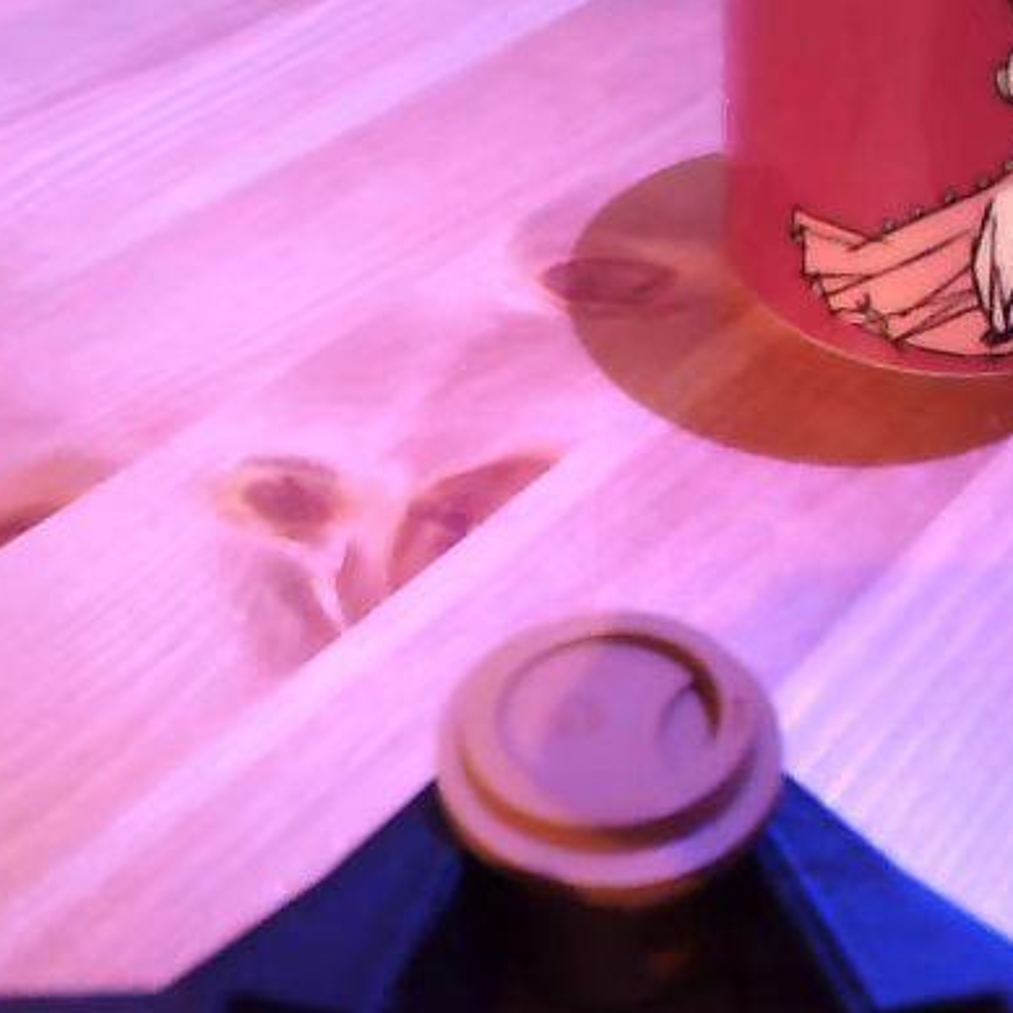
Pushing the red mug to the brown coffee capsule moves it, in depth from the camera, closer
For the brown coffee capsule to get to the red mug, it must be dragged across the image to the right.
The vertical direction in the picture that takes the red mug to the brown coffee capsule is down.
